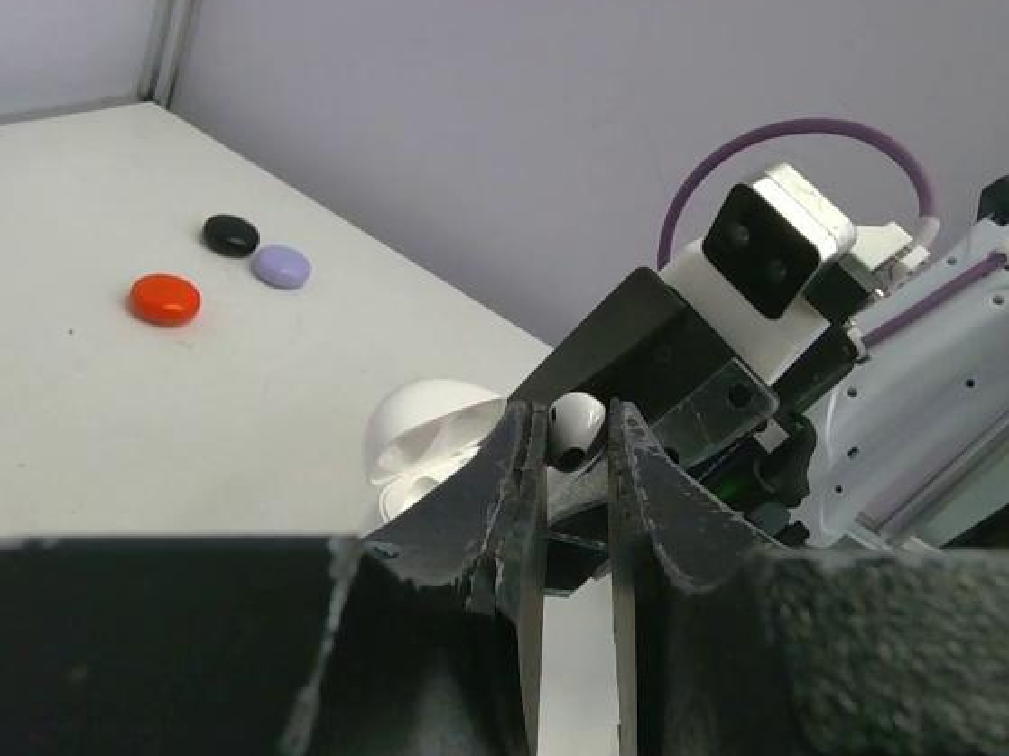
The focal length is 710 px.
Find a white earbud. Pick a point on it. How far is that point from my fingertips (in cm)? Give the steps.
Where the fingertips would meet: at (578, 419), depth ≈ 14.9 cm
White earbud: at (574, 439), depth ≈ 14.0 cm
Ahead = object depth − fingertip depth = 14.0 − 14.9 = -0.9 cm
Right of the fingertips ≈ -0.1 cm
Down from the fingertips ≈ 0.3 cm
Total distance = √(ahead² + right² + down²) = √((-0.9)² + (-0.1)² + 0.3²) = 1.0 cm
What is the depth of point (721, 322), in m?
0.254
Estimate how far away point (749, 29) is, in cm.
67.0
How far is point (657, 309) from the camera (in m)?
0.244
